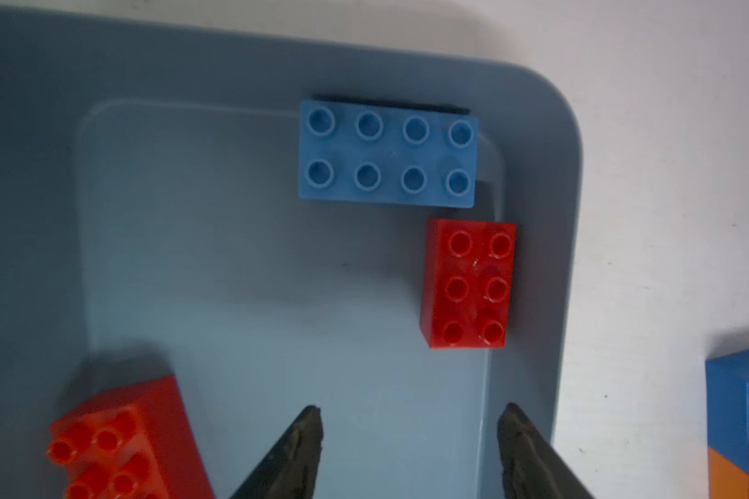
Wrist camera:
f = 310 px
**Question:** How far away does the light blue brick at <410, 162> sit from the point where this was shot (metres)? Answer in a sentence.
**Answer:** In this image, the depth of the light blue brick at <410, 162> is roughly 0.111 m.

